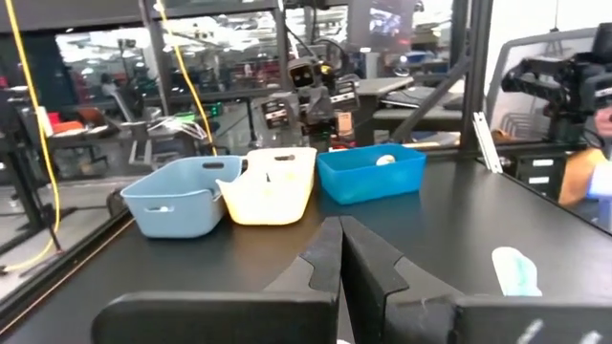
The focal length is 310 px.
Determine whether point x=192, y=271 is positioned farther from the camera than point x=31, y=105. No.
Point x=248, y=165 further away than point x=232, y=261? Yes.
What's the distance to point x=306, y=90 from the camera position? Roughly 58.4 centimetres.
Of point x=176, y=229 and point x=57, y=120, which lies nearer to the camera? Point x=176, y=229.
